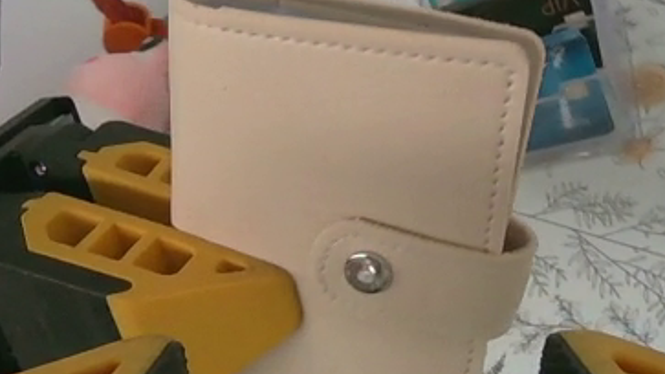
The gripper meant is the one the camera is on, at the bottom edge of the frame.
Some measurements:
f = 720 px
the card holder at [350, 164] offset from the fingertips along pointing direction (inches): 2
